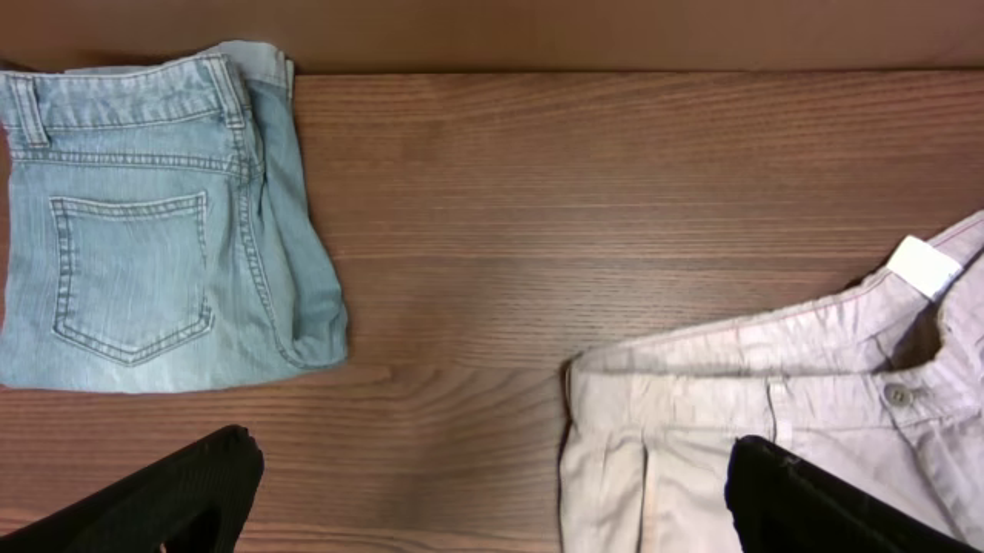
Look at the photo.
Distance from the fingertips to the shorts at <841, 375>: 15 in.
Distance from the fingertips to the denim at <176, 292>: 15 in.
Distance from the fingertips to the white label: 18 in.
